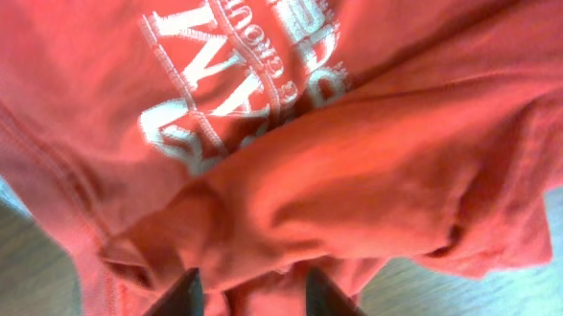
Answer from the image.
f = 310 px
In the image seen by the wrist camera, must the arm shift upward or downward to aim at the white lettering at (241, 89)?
up
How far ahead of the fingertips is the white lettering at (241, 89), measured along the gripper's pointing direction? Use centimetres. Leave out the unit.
6.2
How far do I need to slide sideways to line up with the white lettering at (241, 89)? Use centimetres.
left: 0.6
